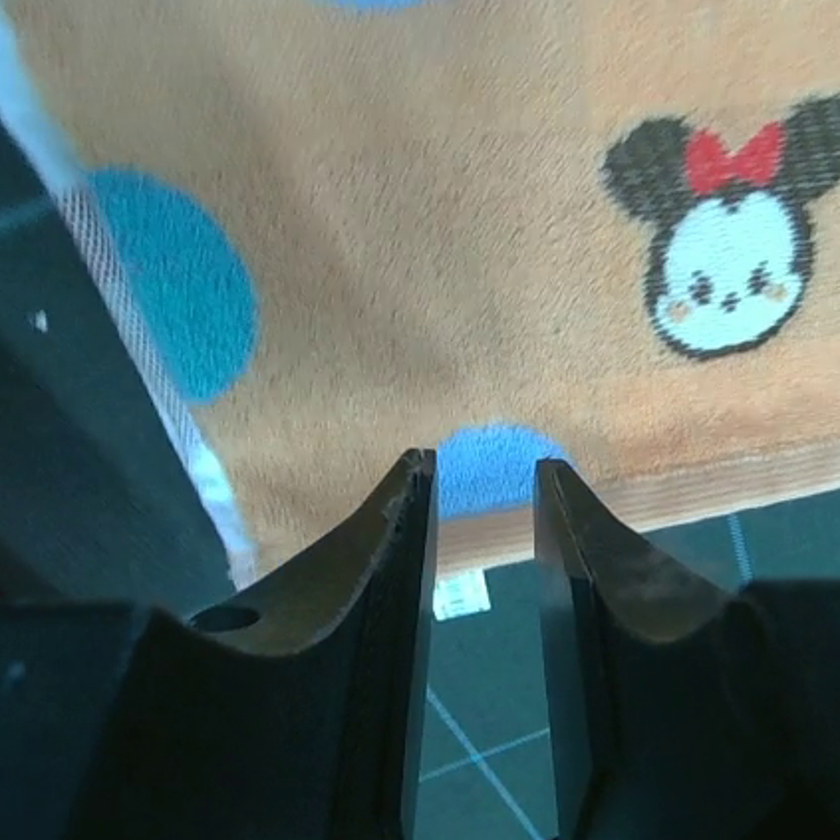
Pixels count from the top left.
(1) How far ahead, along the approach direction, is the small white label at (463, 592) from the gripper fingers?
[A] 1.2 centimeters
[B] 9.0 centimeters
[C] 2.4 centimeters
[D] 4.6 centimeters
Solution: A
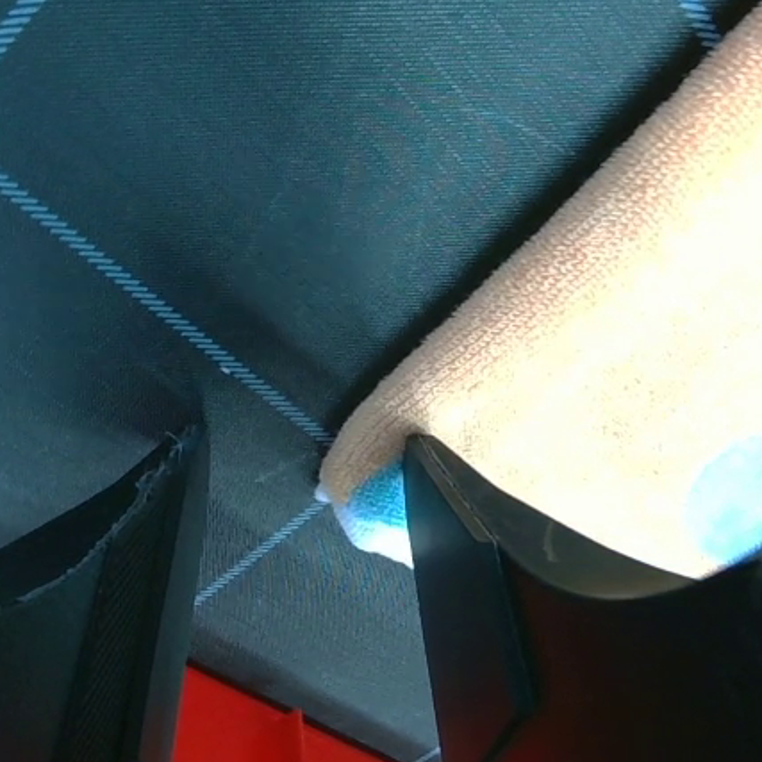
(2) How far ahead, along the approach direction, is the towel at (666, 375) from the gripper fingers? Measure in centimeters.
Solution: 1.0 centimeters
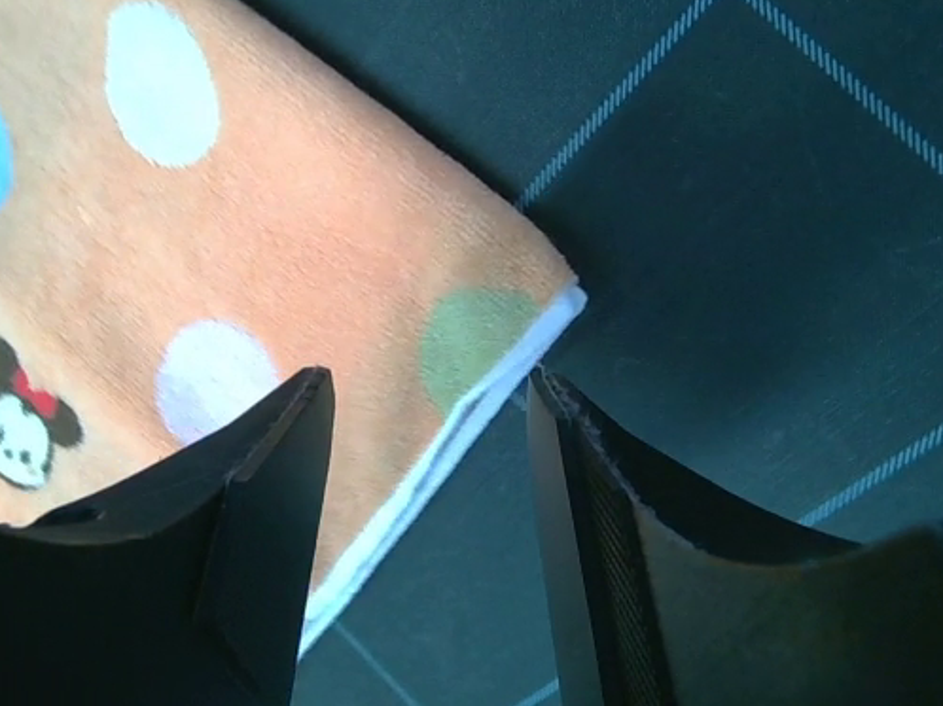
(3) How far ahead, along the approach direction, is the towel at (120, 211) from the gripper fingers?
[A] 8.3 centimeters
[B] 5.5 centimeters
Solution: A
